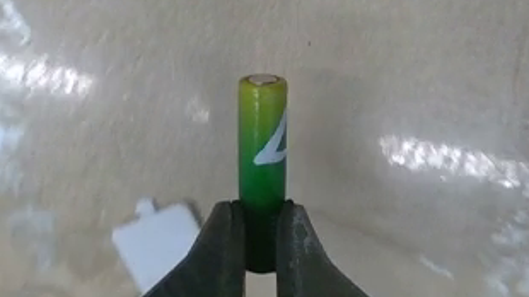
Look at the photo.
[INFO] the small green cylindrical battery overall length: 0.041 m
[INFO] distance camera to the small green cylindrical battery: 0.128 m
